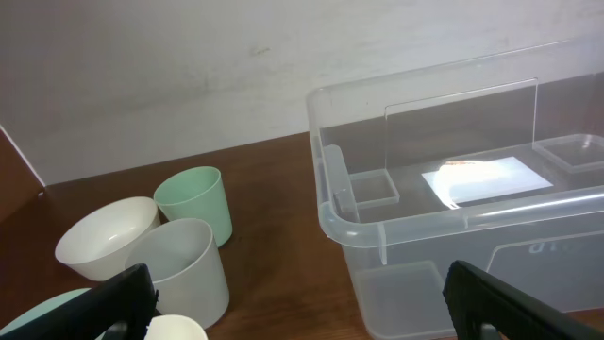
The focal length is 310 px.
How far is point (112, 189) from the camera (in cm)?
56.2
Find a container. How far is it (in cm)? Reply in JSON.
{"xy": [458, 144], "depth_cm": 41.9}
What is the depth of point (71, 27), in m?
0.511
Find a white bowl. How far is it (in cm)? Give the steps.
Position in the image: (95, 245)
Edges: (78, 271), (136, 197)
Size in pixels = √((136 − 78)² + (271 − 197)²) = 94 px
Real size ≈ 11.5 cm
Depth = focal length × real size / size in pixels = 310 × 11.5 / 94 = 37.9 cm
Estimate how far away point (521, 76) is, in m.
0.377
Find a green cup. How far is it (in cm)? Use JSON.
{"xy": [192, 182], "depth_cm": 37.5}
